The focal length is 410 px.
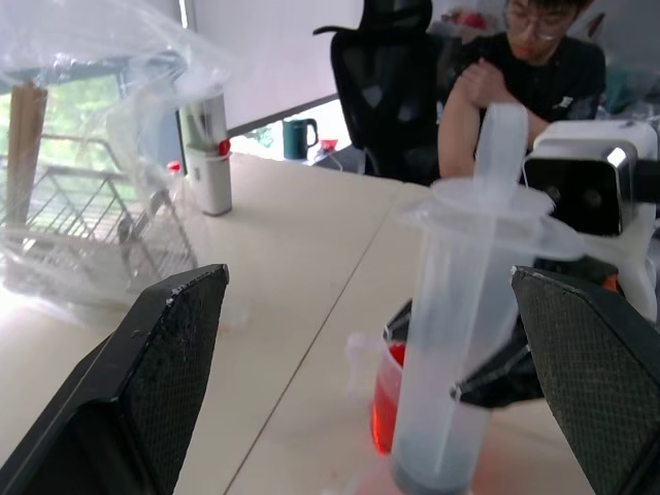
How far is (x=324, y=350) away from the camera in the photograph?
0.416 metres

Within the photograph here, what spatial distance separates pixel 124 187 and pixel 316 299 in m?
0.235

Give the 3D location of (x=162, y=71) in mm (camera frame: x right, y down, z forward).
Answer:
(-143, -153, 347)

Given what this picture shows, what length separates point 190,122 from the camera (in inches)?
22.40

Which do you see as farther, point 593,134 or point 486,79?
point 486,79

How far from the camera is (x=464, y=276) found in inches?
6.30

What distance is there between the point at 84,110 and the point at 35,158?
5.6cm

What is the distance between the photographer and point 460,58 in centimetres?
102.3

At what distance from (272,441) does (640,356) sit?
317 mm

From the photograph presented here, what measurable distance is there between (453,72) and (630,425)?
1.101 metres

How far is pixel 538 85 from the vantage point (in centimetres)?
96.4

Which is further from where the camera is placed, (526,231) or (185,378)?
(526,231)

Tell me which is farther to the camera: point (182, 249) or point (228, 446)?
point (182, 249)

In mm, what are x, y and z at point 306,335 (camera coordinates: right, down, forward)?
(-24, 92, 431)

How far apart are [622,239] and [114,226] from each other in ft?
1.201

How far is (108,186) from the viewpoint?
0.357 metres

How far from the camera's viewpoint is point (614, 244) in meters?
0.176

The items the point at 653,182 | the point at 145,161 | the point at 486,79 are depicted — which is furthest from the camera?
the point at 486,79

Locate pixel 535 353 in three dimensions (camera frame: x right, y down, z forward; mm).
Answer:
(47, 24, 91)

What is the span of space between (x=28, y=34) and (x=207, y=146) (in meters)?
0.265

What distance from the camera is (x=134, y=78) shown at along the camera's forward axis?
1.134 ft

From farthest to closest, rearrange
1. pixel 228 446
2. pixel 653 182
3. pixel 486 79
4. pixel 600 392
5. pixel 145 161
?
pixel 486 79 → pixel 145 161 → pixel 228 446 → pixel 653 182 → pixel 600 392

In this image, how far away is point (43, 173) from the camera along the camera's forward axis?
0.336 m
